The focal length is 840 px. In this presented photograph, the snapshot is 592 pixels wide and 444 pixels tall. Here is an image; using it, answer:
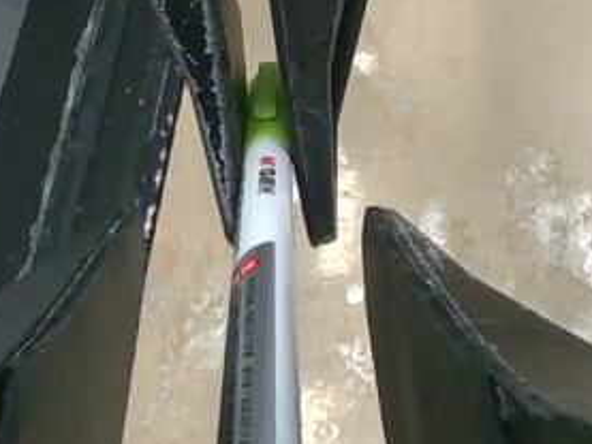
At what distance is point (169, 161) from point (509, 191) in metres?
0.173

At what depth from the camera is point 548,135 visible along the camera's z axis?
39.8cm

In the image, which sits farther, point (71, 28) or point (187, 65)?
point (71, 28)

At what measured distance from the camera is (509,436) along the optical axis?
7.0 centimetres

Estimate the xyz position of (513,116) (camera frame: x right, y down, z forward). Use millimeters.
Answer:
(104, -51, 405)

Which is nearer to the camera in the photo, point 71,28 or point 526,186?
point 526,186

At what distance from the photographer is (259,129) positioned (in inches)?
6.85

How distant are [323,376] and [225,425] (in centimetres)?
28.8

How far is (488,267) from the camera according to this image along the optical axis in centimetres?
38.7

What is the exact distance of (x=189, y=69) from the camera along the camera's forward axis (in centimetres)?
16.2

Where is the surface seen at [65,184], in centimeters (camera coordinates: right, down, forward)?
(-12.4, -2.0, 44.7)

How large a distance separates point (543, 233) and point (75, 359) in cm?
31.7

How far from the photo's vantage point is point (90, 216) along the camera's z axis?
44.0 centimetres

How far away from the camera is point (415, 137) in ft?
1.359

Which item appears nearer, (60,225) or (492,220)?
(492,220)

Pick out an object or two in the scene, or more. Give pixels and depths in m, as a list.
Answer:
- barrel [268, 349]: 0.115 m

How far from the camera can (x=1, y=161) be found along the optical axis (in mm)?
460

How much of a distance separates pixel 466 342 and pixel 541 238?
30.9cm
